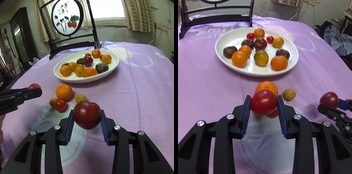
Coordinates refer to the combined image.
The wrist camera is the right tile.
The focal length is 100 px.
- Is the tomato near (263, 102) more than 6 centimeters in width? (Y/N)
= N
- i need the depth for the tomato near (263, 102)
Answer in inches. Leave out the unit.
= 4.1
